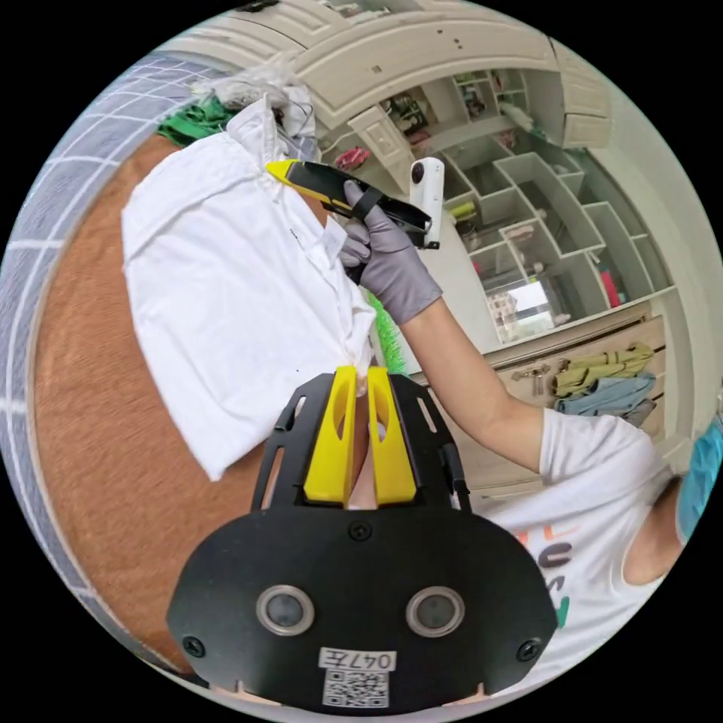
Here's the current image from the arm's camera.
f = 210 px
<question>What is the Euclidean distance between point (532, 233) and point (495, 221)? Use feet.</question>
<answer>1.8 feet</answer>
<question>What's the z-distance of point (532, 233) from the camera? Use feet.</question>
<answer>4.6 feet</answer>
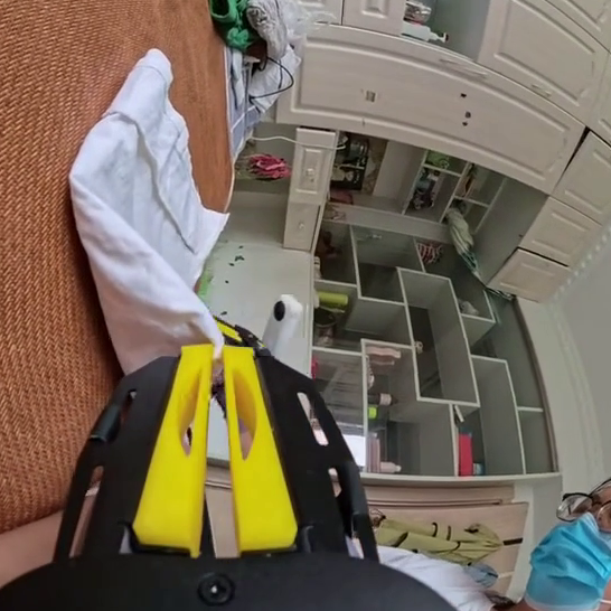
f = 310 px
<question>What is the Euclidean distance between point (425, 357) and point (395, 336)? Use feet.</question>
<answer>1.8 feet</answer>
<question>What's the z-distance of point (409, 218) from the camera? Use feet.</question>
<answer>10.9 feet</answer>
